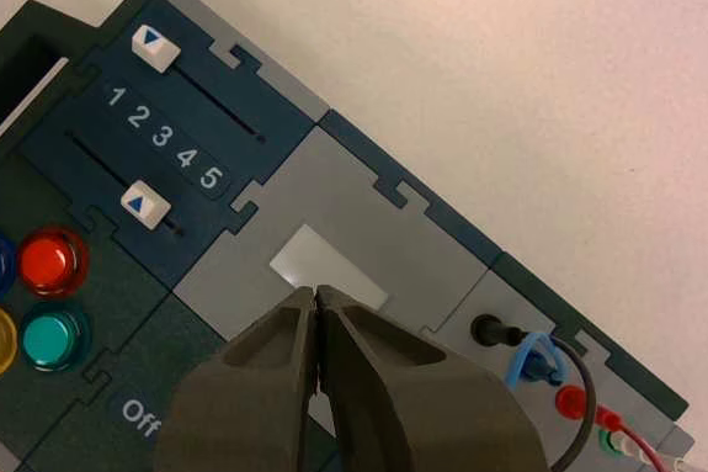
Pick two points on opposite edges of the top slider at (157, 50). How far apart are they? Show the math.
Physical span ≈ 2.0 cm
Endpoints: (134, 33), (172, 62)
Span in pixels = √((172 - 134)² + (62 - 33)²) = 48 px
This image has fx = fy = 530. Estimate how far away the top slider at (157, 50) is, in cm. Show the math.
Distance from the camera = focal length × physical span / span in pixels = 530 × 2.0 / 48 = 22.1 cm
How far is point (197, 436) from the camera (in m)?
0.070
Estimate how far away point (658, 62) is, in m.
0.317
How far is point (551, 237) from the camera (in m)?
0.310
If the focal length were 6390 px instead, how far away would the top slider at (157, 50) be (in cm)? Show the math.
Distance from the camera = focal length × physical span / span in pixels = 6390 × 2.0 / 48 = 266.2 cm
